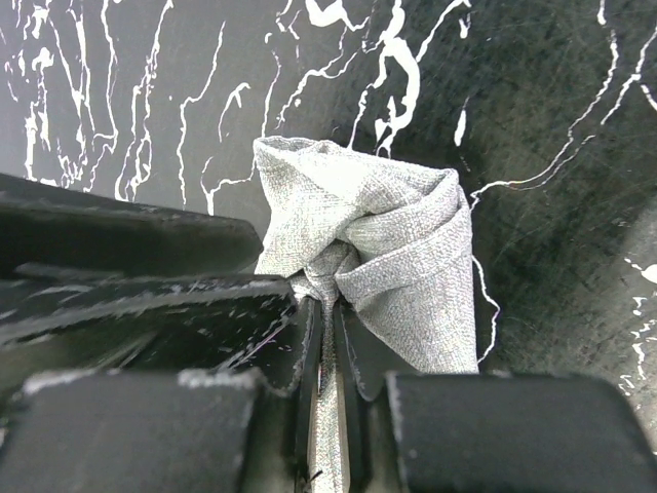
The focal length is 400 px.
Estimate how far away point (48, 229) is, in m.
0.084
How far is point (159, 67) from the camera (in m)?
0.181
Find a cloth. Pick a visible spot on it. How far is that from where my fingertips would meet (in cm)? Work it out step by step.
Where the fingertips would meet: at (327, 303), depth ≈ 14.9 cm
Cloth: at (368, 228), depth ≈ 11.2 cm
Ahead = object depth - fingertip depth = 11.2 - 14.9 = -3.7 cm
Right of the fingertips ≈ 1.2 cm
Down from the fingertips ≈ -2.6 cm
Distance = sqrt(ahead^2 + right^2 + down^2) = sqrt((-3.7)^2 + 1.2^2 + (-2.6)^2) = 4.7 cm
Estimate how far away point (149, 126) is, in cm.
19.4
